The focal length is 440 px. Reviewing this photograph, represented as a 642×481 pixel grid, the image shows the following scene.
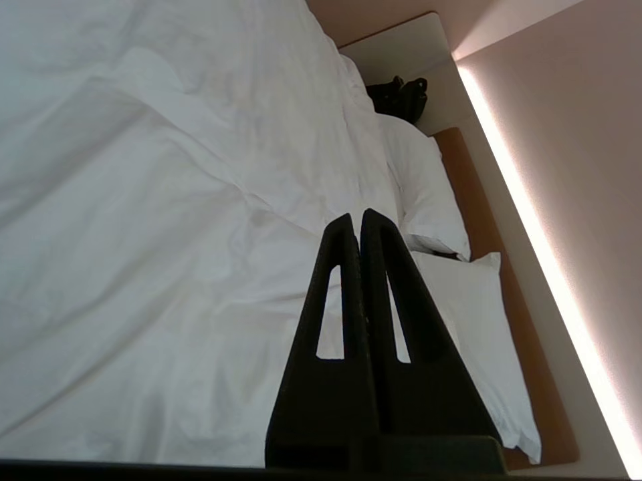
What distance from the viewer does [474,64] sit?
289.7 cm

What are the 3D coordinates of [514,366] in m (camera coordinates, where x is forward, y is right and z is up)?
(1.611, 0.723, -0.472)

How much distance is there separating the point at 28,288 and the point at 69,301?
34 mm

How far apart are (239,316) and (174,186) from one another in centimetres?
20.1

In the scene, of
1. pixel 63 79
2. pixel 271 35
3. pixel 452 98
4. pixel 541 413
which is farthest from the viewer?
pixel 452 98

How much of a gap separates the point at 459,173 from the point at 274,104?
1.595 metres

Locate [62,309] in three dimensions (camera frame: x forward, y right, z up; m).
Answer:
(0.370, -0.223, -0.060)

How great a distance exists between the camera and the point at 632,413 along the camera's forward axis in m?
1.548

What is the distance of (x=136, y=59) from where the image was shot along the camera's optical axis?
57.1cm

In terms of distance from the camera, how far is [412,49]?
2.873m

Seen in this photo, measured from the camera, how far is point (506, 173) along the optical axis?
2283 millimetres

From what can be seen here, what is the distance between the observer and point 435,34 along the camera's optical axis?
9.186 feet

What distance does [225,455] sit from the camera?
53.1 centimetres

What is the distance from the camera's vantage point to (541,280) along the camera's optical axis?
1892 mm

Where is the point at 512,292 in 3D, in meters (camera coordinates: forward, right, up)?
(1.874, 0.829, -0.228)

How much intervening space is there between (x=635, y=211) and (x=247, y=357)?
6.183 feet

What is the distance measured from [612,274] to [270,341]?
1.689m

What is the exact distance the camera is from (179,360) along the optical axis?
462 mm

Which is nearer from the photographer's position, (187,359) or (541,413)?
(187,359)

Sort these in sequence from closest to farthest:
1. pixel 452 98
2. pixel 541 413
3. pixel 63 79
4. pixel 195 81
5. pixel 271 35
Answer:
1. pixel 63 79
2. pixel 195 81
3. pixel 271 35
4. pixel 541 413
5. pixel 452 98

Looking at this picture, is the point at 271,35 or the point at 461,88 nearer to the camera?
the point at 271,35

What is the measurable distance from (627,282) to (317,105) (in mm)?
1401

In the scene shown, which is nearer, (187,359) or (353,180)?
(187,359)
